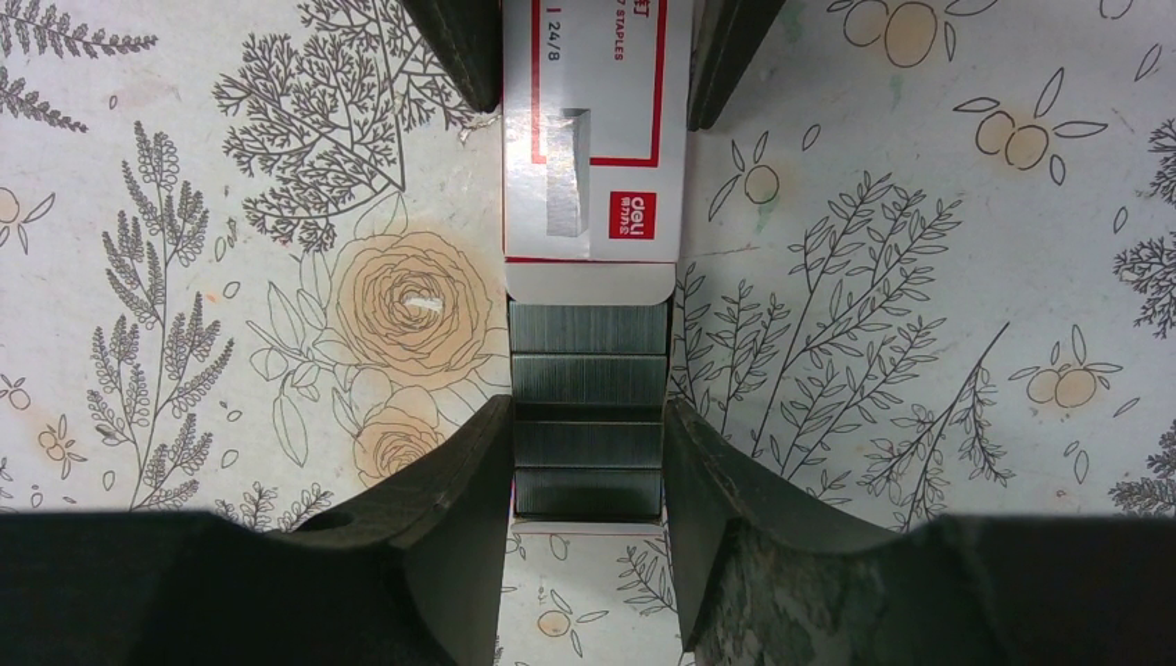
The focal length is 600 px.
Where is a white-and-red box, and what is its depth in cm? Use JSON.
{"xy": [594, 52], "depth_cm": 12.0}
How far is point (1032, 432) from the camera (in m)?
0.149
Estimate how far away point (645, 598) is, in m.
0.168
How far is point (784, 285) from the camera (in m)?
0.143
